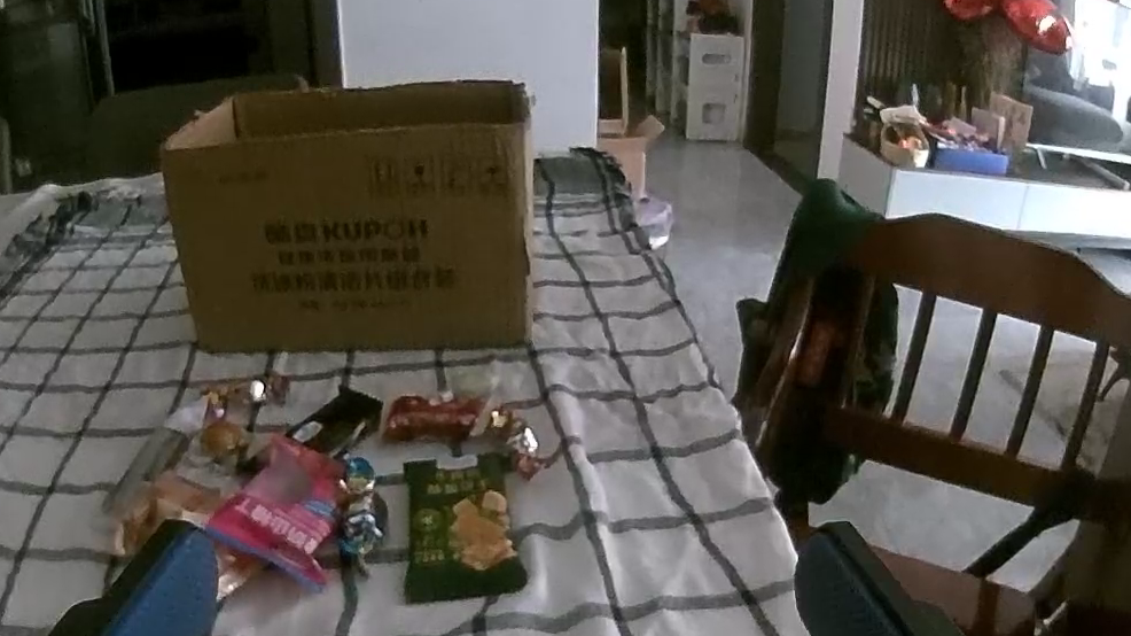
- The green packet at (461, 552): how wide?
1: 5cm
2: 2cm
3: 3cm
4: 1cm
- 1
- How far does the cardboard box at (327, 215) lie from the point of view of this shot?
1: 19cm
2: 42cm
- 2
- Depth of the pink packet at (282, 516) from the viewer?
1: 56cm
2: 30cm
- 2
